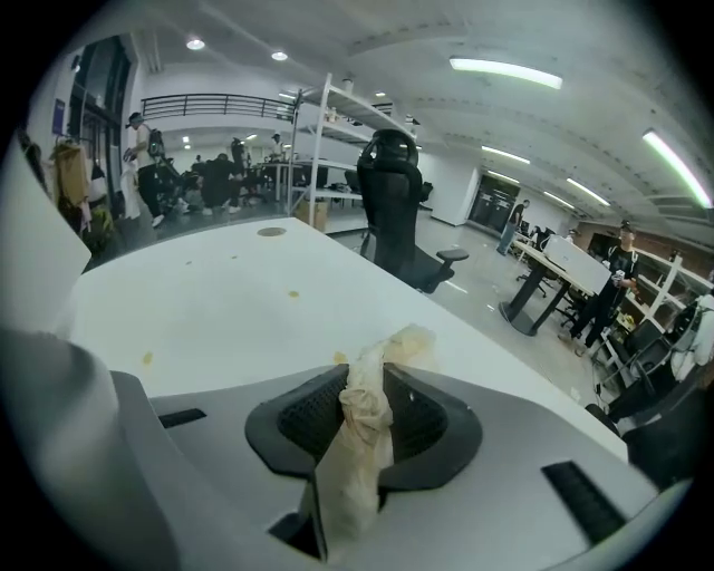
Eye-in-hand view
> Quick one: depth of point (494, 318)? No need to be exact. Use a full sentence.
In this image, the depth of point (494, 318) is roughly 1.5 m.
> I need to know which is nearer the camera, point (289, 168) or point (282, 170). Use a full sentence.
Comparing how far point (289, 168) and point (282, 170) are from the camera, the nearer is point (289, 168).
> Estimate how far from the lens point (518, 277) is. No need to be exact. Tell me briefly.
The scene depth at point (518, 277) is 2.6 m.
